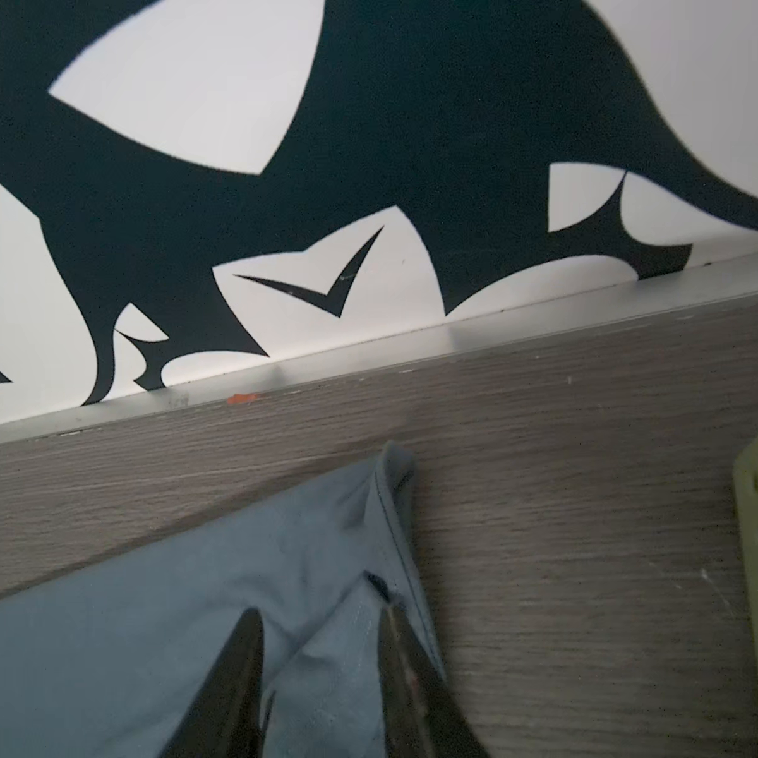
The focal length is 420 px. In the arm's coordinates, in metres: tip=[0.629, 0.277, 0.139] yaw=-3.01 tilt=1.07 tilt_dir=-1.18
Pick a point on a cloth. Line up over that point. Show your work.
Cloth: pixel (72, 669)
Spot straight below the gripper: (434, 639)
Error right in the picture ≈ -0.208 m
Error up in the picture ≈ -0.009 m
Picture right, in the arm's axes = (cos(yaw), sin(yaw)) = (cos(-3.01), sin(-3.01)) = (-0.991, -0.131)
Picture up, in the arm's axes = (-sin(yaw), cos(yaw)) = (0.131, -0.991)
Move = error right · picture right + error up · picture up = -0.208 · (-0.991, -0.131) + (-0.009) · (0.131, -0.991) = (0.205, 0.036) m
Target = tip + move = (0.629, 0.277) + (0.205, 0.036) = (0.834, 0.313) m
Length of the move = √(0.205² + 0.036²) = 0.208 m
Lined up to begin with (within 0.02 m)? 0.208 ≥ 0.02, so no
